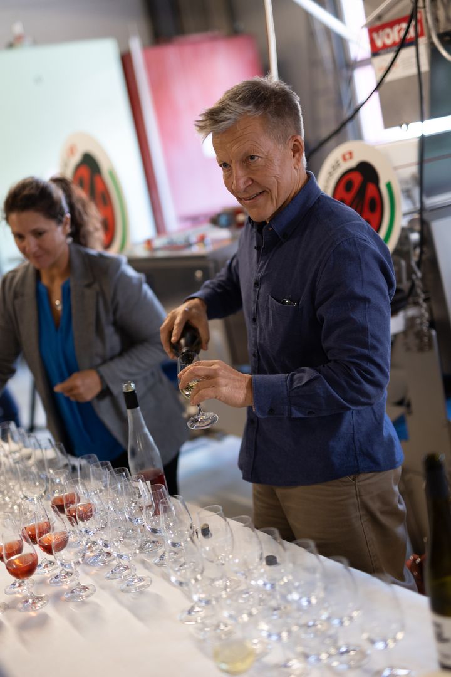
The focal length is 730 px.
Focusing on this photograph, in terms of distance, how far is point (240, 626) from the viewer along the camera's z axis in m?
1.18

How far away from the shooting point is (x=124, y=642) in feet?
4.40

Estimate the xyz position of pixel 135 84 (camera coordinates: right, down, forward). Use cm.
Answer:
(-80, -225, 649)

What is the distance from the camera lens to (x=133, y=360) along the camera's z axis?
2.52 m

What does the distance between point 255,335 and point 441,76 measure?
1433mm

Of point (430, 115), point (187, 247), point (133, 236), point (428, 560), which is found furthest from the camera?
point (133, 236)

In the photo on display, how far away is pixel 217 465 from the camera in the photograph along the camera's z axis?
15.8ft

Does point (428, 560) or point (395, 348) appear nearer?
point (428, 560)

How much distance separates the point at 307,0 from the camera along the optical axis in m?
2.79

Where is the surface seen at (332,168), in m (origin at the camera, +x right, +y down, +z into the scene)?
(0.43, -0.67, 2.89)

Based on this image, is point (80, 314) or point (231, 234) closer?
point (80, 314)

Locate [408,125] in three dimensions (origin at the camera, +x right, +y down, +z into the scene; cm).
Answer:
(69, -81, 275)

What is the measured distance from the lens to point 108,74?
632cm

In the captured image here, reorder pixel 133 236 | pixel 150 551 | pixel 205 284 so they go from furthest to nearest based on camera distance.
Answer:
pixel 133 236
pixel 205 284
pixel 150 551

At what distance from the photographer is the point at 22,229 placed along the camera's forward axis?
246 cm

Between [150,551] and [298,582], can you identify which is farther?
[150,551]

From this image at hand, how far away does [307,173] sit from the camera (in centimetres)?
173

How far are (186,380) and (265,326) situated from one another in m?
0.29

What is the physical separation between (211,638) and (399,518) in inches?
27.8

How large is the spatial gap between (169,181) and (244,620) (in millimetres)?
5814

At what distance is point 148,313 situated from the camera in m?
2.58

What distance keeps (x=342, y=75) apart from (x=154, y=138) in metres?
1.88

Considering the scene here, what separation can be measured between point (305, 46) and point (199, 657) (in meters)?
5.89
